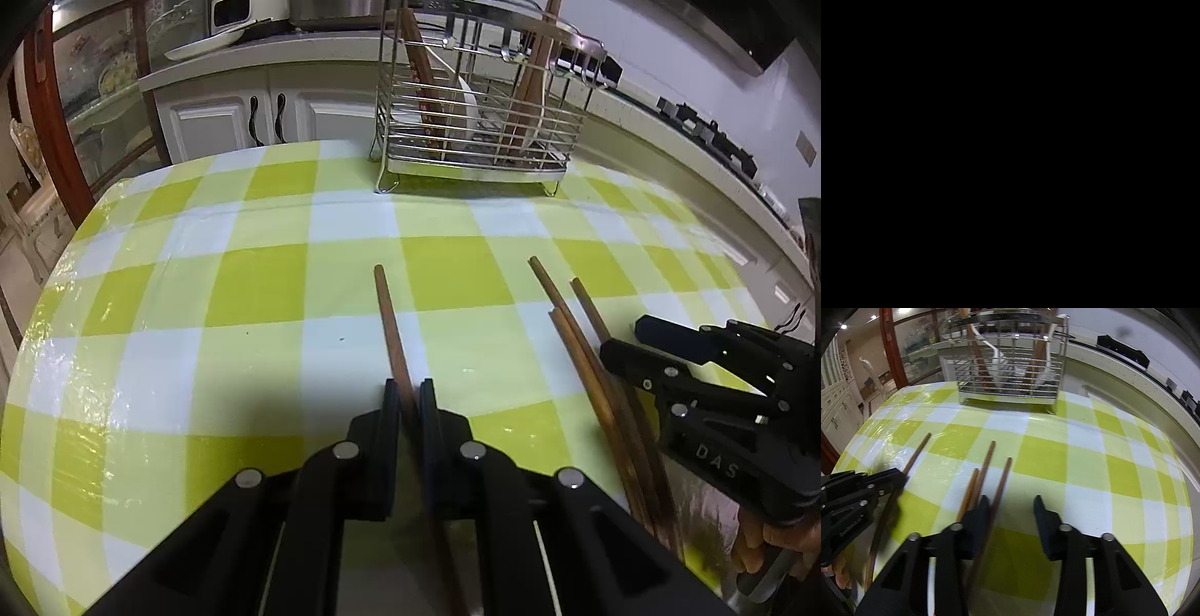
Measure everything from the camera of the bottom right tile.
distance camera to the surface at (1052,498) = 133 millimeters
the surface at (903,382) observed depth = 636 millimeters
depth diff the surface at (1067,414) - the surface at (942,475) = 65 millimeters
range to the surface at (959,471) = 150 millimeters
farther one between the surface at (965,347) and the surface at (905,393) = The surface at (965,347)
